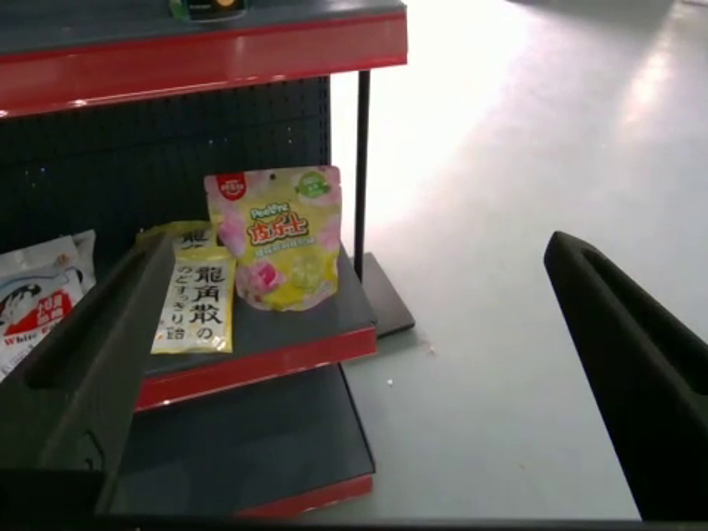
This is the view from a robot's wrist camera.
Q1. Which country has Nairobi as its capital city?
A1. Kenya

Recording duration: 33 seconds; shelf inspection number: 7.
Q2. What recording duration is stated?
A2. 33 seconds

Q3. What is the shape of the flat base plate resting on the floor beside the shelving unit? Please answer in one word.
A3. Rectangular

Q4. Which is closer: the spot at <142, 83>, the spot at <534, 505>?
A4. The spot at <142, 83>

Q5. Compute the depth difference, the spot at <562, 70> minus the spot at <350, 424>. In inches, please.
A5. About 57 in

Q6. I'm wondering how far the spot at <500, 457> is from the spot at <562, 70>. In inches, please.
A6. About 81 in

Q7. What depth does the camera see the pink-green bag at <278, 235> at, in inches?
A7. About 25 in

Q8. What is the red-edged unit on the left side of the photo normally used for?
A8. It is normally used for storing or displaying goods.

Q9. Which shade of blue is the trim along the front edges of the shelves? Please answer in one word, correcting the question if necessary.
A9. Red

